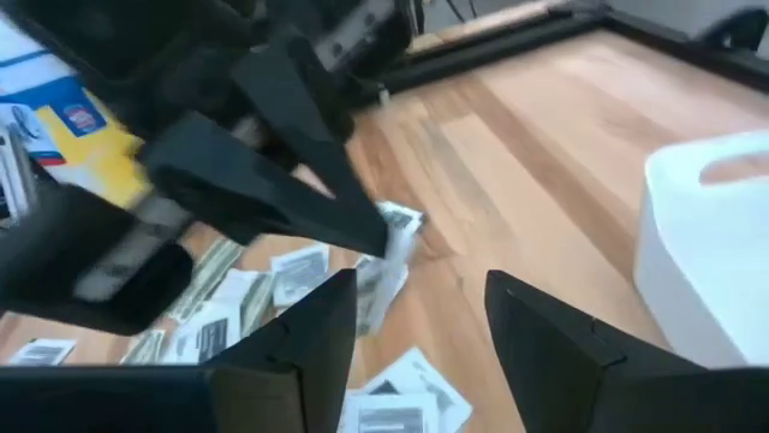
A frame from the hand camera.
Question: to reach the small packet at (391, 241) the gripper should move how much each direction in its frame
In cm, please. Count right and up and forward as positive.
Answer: -1.2, +0.3, +2.2

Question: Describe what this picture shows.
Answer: A wrist camera looks over a wooden table scattered with small flat, printed pieces, with a blurry black robot arm reaching in from the left and a white container on the right.

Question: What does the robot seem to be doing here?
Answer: picking up small flat, labelled items

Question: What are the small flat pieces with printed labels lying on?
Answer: a wooden tabletop

